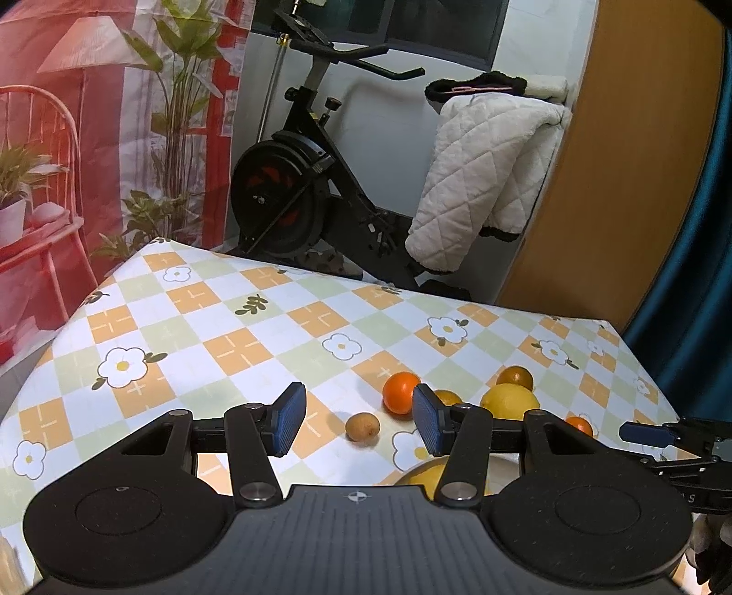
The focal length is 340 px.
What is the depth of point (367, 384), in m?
0.343
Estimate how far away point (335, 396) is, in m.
0.321
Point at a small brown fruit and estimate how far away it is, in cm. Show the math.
Location: (362, 426)
Opposite edges: (347, 434), (378, 419)
Apparent size = √((378 − 347)² + (434 − 419)²) = 34 px
True size ≈ 2.9 cm
Distance = focal length × true size ÷ apparent size = 340 × 2.9 ÷ 34 = 29.0 cm
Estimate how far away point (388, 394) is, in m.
0.307
